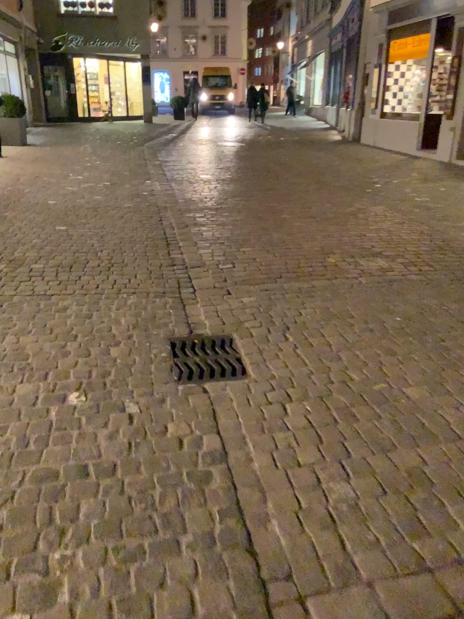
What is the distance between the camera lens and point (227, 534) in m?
1.61

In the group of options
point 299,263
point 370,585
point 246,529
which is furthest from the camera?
point 299,263

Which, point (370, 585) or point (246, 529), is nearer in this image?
point (370, 585)

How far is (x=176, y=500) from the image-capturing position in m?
1.73

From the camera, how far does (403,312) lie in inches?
127

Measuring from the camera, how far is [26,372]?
8.07 feet

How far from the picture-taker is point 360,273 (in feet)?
12.9

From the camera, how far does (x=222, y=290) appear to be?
142 inches

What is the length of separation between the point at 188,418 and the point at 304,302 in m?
1.48

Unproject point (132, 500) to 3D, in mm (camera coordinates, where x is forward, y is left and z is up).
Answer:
(1717, 328, -662)

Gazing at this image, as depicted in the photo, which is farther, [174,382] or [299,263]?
[299,263]

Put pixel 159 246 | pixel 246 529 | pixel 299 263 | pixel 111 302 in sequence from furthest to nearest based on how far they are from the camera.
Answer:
pixel 159 246, pixel 299 263, pixel 111 302, pixel 246 529

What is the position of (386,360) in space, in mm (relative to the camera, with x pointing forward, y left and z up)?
(2652, -805, -298)

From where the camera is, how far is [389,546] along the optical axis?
157cm

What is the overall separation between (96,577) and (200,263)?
290 cm

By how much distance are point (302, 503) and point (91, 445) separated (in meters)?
0.82

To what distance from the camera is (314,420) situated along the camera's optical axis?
7.12ft

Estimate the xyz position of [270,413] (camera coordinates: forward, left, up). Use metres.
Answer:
(2.22, -0.17, -0.48)

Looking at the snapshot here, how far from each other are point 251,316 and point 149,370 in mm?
875

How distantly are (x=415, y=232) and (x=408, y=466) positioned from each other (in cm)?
353

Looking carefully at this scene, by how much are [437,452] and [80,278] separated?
2686 mm

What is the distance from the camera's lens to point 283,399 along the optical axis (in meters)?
2.33

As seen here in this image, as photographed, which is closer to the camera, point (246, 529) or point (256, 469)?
point (246, 529)
